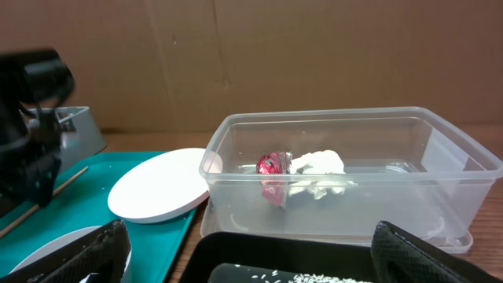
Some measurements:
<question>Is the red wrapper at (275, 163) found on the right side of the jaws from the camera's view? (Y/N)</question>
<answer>Y</answer>
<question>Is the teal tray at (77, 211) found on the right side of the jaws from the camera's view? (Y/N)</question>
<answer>N</answer>
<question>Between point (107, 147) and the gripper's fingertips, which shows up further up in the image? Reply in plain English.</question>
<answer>In the image, point (107, 147) appears further up.</answer>
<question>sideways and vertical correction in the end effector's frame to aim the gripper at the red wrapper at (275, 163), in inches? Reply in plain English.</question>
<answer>To line the gripper up with the red wrapper at (275, 163) in its own frame, it should move 1.6in right and 5.1in down.</answer>
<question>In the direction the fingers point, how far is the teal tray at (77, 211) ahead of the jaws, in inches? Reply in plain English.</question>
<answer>The approach-axis offset between the TCP and the teal tray at (77, 211) is 9.8in.</answer>
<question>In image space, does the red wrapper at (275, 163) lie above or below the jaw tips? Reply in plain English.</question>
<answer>The red wrapper at (275, 163) appears above the jaw tips in the shot.</answer>
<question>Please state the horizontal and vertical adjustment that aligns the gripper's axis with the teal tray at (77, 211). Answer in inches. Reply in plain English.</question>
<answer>The sideways and vertical offset from the gripper's axis to the teal tray at (77, 211) is 11.0in left and 7.9in down.</answer>
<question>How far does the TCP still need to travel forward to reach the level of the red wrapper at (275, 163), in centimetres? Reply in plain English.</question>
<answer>In the pointing direction, the distance still to close between the jaws and the red wrapper at (275, 163) is 28.1cm.</answer>
